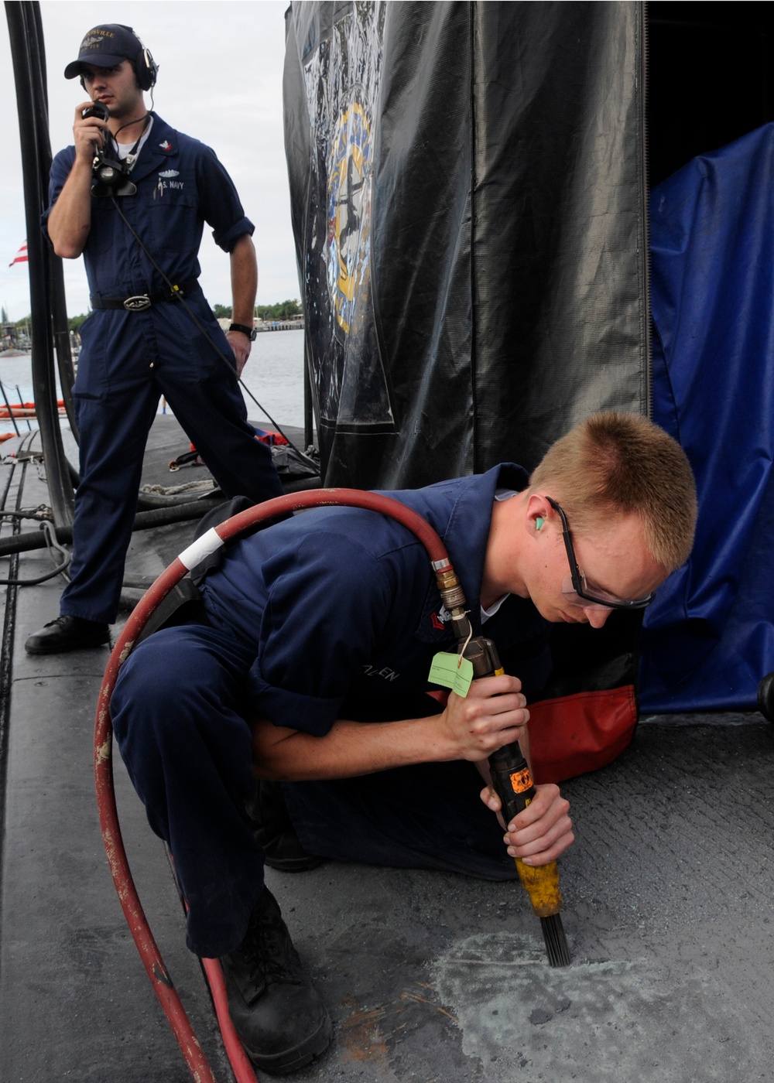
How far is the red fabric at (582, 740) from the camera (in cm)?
219.7
